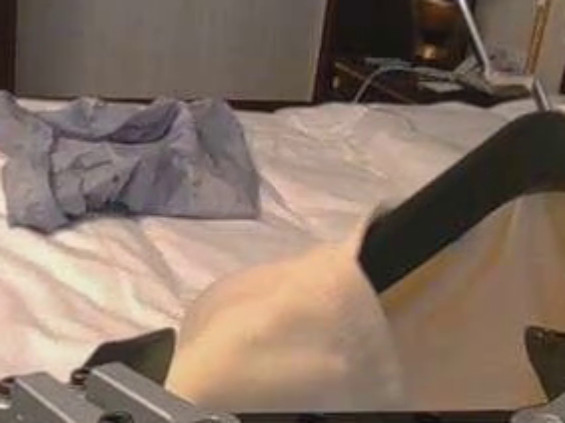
Query: Which is nearest the camera out of point x=402, y=140 and point x=364, y=336?
Result: I'd say point x=364, y=336.
Query: Could you work out the distance between point x=234, y=364 and point x=402, y=140?
Result: 1.47 m or so.
Query: Give the 3D distance separating point x=242, y=374 and point x=10, y=108.
Result: Around 1.39 m, point to point.
Query: Point x=234, y=364 is less than 0.5 m from camera, true? (yes/no)
Result: yes
Query: Going by depth from the camera, is point x=10, y=108 the nearer one relative to point x=242, y=374? (yes/no)
Result: no
